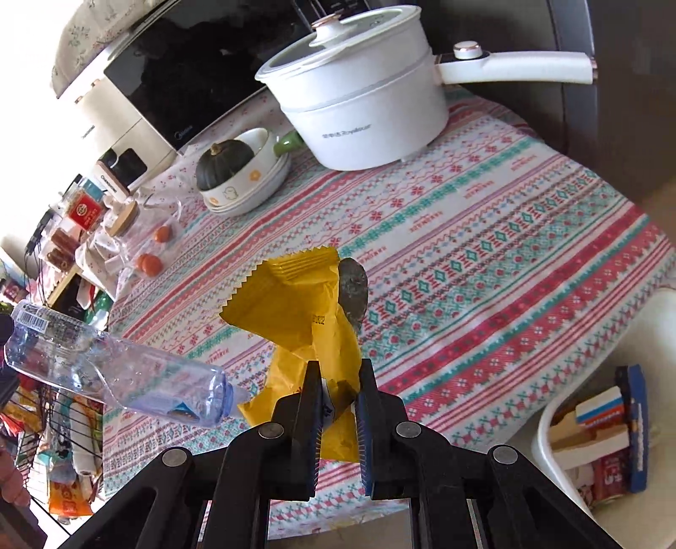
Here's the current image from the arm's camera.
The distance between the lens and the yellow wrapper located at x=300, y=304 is one hundred twenty millimetres.
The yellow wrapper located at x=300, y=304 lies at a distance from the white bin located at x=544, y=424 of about two hundred thirty-one millimetres.
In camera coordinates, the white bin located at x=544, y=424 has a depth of one hundred ninety-nine millimetres.
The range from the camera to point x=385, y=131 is three hundred thirty-three millimetres.
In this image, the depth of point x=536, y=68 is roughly two hundred thirty-six millimetres.
